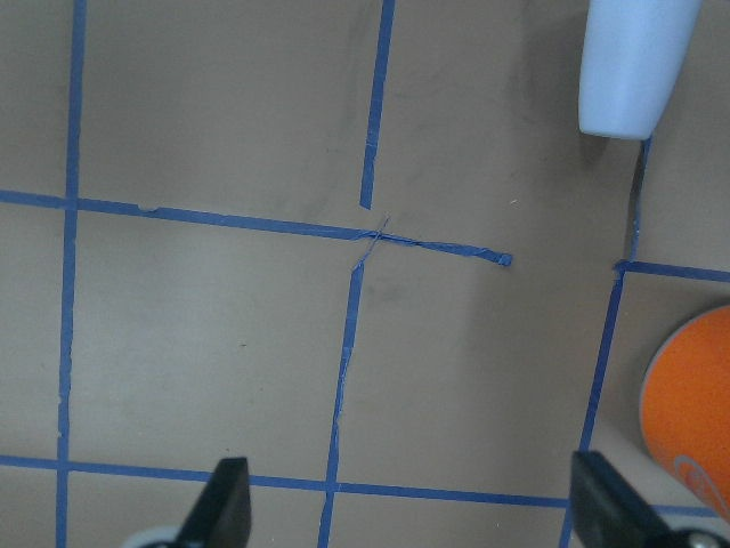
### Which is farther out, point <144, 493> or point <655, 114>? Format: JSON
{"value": "point <144, 493>"}

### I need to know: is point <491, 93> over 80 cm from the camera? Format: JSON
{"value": false}

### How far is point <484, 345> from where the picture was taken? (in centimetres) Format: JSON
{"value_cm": 48.0}

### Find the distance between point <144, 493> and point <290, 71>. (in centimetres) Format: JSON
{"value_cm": 39.7}

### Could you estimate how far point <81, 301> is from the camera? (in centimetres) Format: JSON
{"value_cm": 45.2}

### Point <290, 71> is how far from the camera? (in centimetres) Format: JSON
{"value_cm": 42.9}

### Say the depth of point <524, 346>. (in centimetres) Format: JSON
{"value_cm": 48.2}

